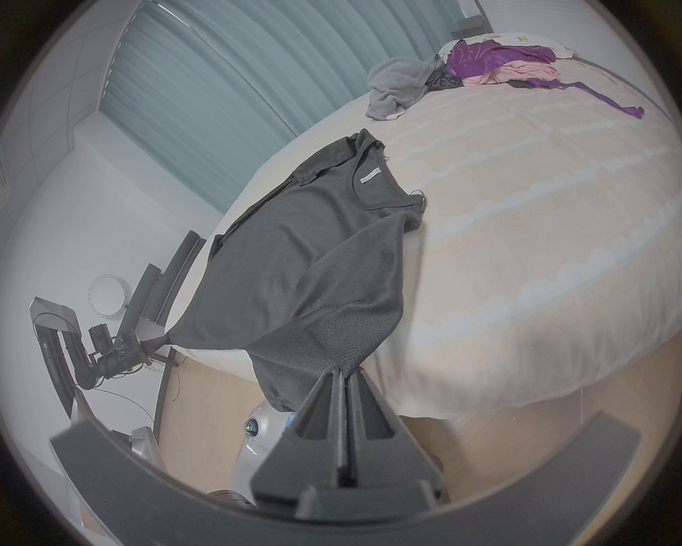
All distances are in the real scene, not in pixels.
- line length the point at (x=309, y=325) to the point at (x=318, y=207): 7.2 inches
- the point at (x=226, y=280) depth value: 13.4 inches
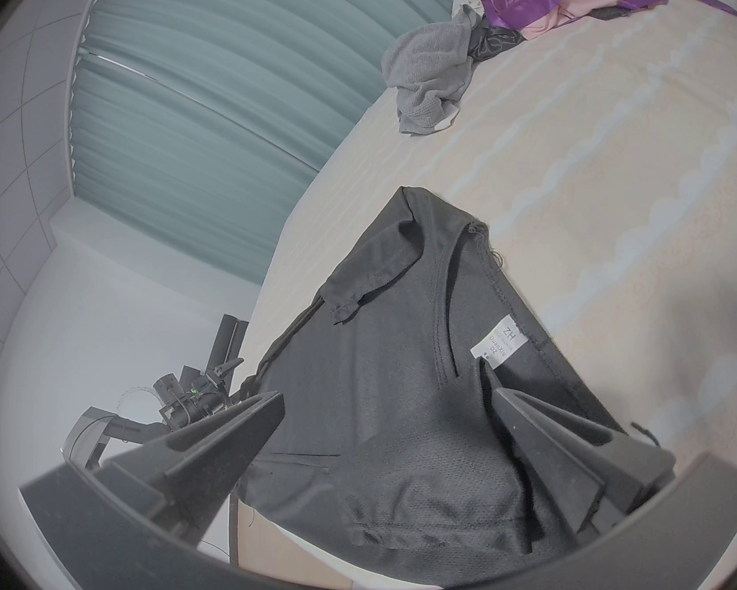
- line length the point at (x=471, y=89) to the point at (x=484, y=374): 15.1 inches
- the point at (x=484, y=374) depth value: 4.4 inches
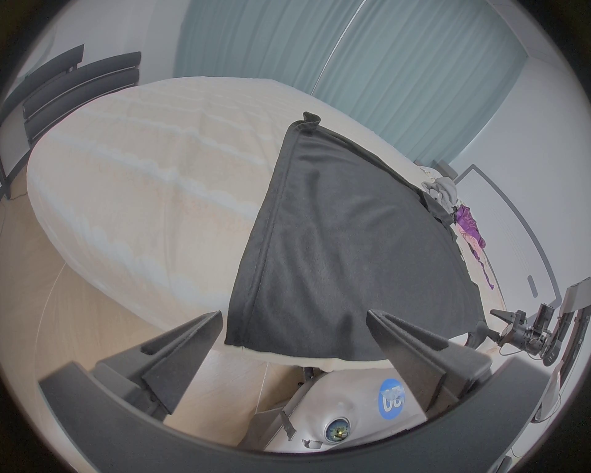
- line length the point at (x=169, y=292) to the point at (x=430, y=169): 70.8 inches
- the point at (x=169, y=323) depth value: 3.7 inches
